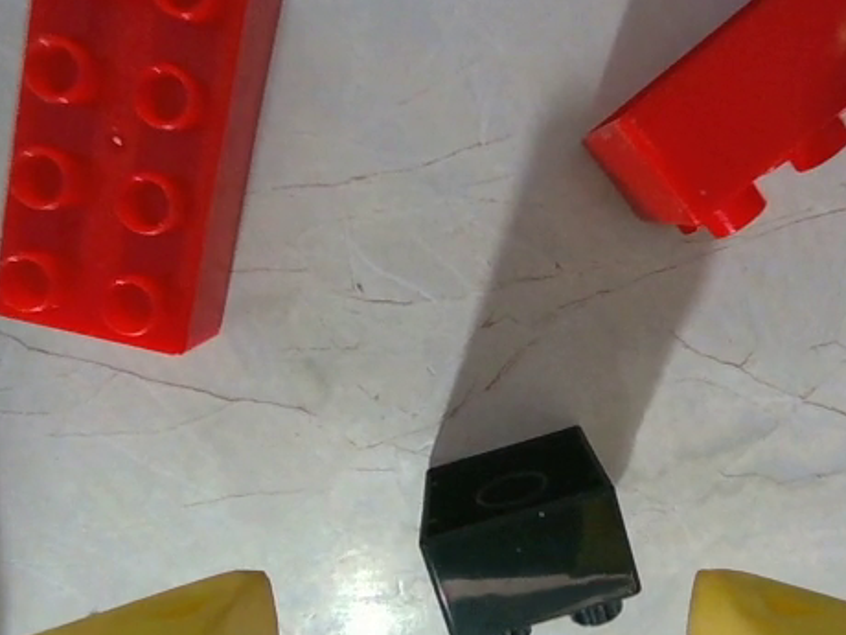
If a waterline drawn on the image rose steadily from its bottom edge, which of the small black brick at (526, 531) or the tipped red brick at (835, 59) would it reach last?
The tipped red brick.
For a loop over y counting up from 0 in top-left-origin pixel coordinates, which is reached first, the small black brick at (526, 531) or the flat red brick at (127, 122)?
The flat red brick.
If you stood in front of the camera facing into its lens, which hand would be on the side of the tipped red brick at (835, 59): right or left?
Left.
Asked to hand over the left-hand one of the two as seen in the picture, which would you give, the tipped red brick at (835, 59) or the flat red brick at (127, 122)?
The flat red brick.
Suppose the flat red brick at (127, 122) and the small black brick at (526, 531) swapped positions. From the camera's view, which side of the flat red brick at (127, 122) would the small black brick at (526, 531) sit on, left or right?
Left.
